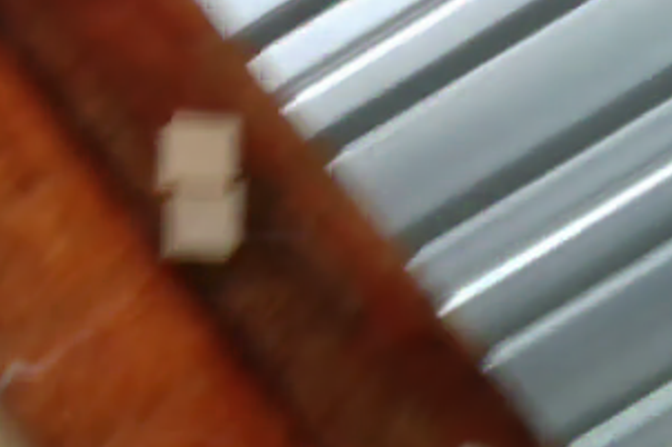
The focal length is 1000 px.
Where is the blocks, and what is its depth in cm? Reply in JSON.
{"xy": [199, 190], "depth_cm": 29.3}
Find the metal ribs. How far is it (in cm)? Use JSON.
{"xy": [635, 156], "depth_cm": 31.7}
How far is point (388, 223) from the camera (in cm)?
31.4
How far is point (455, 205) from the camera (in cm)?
31.5
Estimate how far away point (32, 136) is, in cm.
30.8
